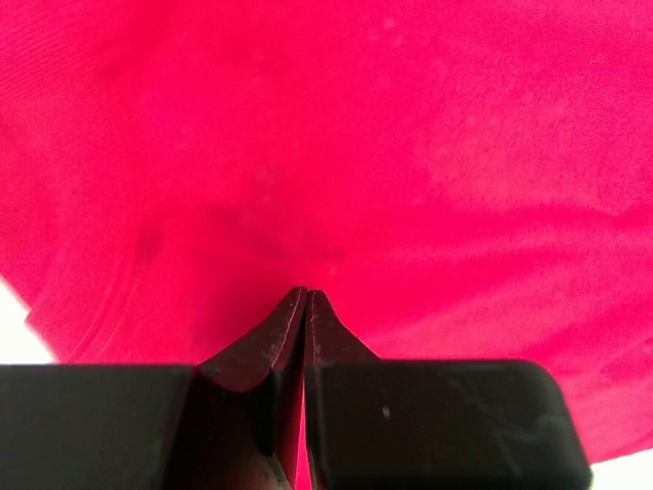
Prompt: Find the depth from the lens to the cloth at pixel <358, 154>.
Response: Roughly 0.142 m.

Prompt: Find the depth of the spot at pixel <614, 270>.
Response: Roughly 0.204 m.

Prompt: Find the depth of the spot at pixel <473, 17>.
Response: Roughly 0.129 m.

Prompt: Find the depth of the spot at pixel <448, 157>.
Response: Roughly 0.152 m.

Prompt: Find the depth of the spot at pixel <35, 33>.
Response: Roughly 0.102 m.

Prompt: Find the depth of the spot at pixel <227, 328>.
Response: Roughly 0.161 m.

